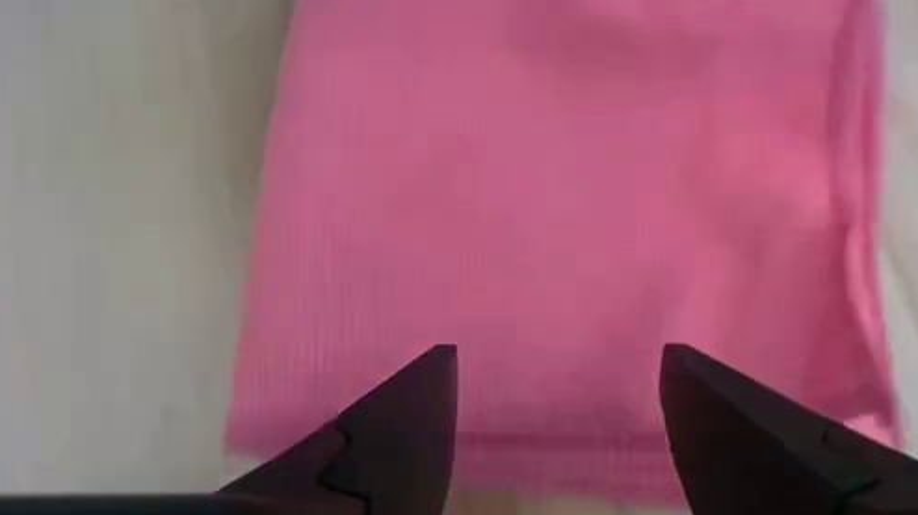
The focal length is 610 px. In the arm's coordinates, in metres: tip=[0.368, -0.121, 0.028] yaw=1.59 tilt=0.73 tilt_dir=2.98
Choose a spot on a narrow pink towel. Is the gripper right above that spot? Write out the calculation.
Narrow pink towel: at (573, 160)
Going straight down, the gripper lands at: (539, 392)
Offset right in the image ~ 0.008 m
Offset up in the image ~ 0.059 m
Image right, in the arm's axes = (cos(yaw), sin(yaw)) = (cos(1.59), sin(1.59)) = (-0.019, 1.000)
Image up, in the arm's axes = (-sin(yaw), cos(yaw)) = (-1.000, -0.019)
Move = offset right * image right + offset up * image up = 0.008 * (-0.019, 1.000) + 0.059 * (-1.000, -0.019) = (-0.059, 0.007) m
Goal = tip + move = (0.368, -0.121) + (-0.059, 0.007) = (0.309, -0.114) m
Distance to move = sqrt((-0.059)**2 + 0.007**2) = 0.059 m
Lined up (within 0.02 m)? 0.059 >= 0.02, so no
